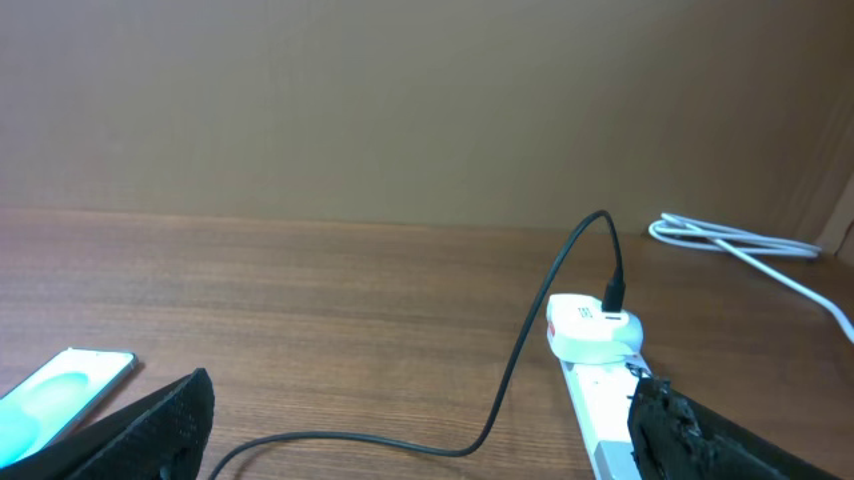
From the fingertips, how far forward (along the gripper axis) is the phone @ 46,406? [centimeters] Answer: 15.7 cm
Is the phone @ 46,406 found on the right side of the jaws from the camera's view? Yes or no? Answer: no
